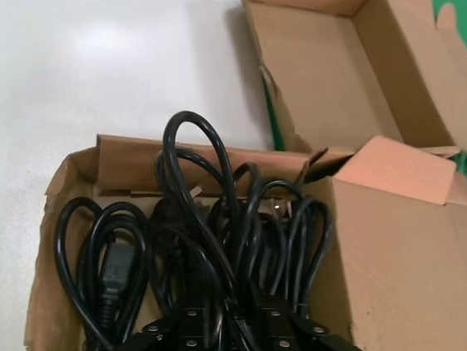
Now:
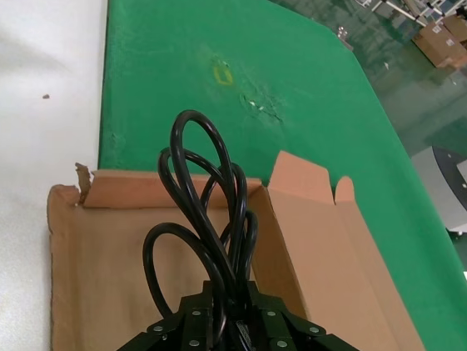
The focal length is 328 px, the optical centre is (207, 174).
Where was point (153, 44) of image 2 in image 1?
out of view
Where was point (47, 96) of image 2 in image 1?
out of view
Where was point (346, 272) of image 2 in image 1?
[447, 72]
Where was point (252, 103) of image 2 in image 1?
out of view
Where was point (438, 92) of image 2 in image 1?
out of view
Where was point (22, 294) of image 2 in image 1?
[219, 47]
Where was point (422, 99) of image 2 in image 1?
out of view
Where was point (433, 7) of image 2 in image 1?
out of view
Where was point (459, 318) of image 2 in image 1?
out of view
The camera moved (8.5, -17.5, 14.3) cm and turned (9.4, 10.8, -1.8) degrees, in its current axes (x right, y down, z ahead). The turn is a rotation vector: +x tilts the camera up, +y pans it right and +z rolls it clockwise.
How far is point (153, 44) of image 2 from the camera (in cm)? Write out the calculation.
Match in image 1: out of view, so can't triangulate
Depth by eye ≈ 46.1 cm
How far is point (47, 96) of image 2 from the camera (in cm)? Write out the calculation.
Match in image 1: out of view, so can't triangulate
Depth by eye ≈ 34.5 cm
